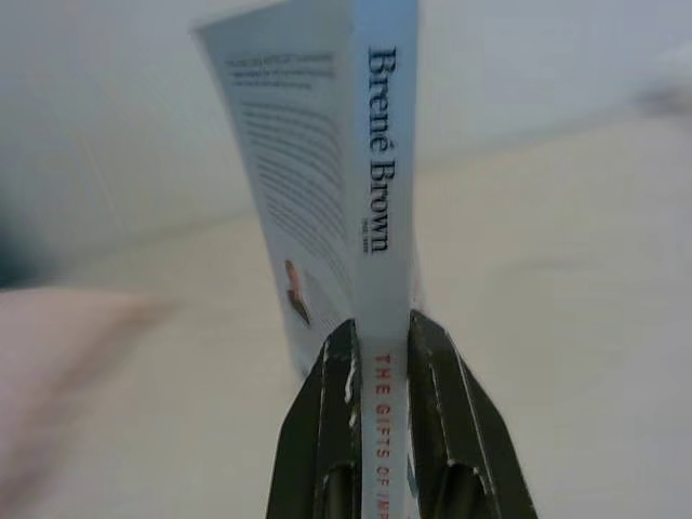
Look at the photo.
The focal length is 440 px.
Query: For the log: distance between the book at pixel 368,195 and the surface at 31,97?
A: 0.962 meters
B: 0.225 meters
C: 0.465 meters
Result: A: 0.962 meters
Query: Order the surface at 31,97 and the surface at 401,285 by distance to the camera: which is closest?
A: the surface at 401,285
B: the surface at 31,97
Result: A: the surface at 401,285
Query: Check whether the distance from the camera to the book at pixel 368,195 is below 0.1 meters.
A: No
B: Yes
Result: B: Yes
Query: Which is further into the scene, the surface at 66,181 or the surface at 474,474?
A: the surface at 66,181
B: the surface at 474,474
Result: A: the surface at 66,181
